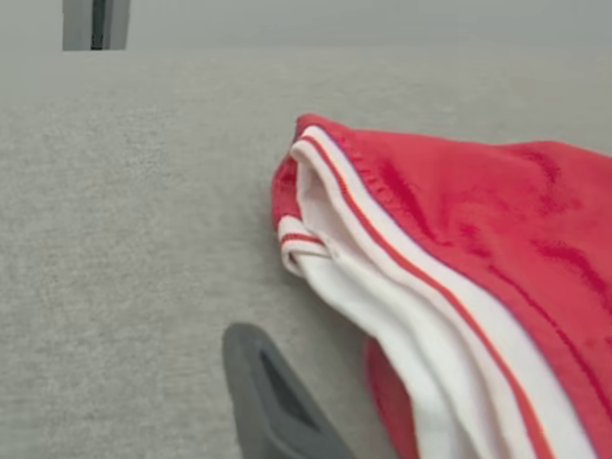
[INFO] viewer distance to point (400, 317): 17 cm
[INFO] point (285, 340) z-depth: 18 cm
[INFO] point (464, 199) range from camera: 22 cm
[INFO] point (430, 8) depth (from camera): 83 cm
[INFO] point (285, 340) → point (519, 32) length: 80 cm
